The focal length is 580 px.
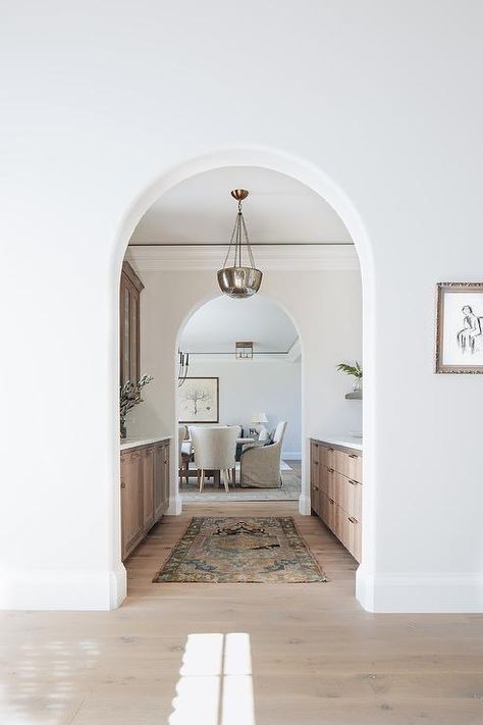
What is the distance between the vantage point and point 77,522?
303 centimetres

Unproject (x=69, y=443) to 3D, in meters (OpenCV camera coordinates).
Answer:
(-0.90, 0.42, 3.05)

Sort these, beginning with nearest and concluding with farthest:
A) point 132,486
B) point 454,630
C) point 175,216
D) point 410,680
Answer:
point 410,680 → point 454,630 → point 132,486 → point 175,216

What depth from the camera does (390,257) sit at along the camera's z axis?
9.91 ft

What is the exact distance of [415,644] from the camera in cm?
253

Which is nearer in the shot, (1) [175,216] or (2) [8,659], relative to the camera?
(2) [8,659]

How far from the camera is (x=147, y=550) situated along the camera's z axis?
4.38 meters

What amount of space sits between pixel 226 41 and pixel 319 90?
55 cm

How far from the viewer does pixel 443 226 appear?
302 cm

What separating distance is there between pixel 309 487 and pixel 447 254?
3.50m

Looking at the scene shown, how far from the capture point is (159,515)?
5285 millimetres

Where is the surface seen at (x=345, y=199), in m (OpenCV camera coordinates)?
(0.55, -0.86, 3.05)

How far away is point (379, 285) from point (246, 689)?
196 cm

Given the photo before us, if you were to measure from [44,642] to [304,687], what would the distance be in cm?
117

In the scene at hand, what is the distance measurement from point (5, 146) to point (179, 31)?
1.10 metres

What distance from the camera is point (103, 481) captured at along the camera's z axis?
3.04m

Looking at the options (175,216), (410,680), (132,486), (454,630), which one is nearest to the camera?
(410,680)

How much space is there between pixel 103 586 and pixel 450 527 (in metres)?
1.81

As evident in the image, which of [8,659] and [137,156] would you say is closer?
[8,659]

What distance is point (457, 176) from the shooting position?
3.03m

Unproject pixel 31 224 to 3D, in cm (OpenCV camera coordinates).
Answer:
(-111, -73, 306)

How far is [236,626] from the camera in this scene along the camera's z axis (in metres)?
2.76

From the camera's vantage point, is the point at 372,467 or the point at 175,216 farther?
the point at 175,216
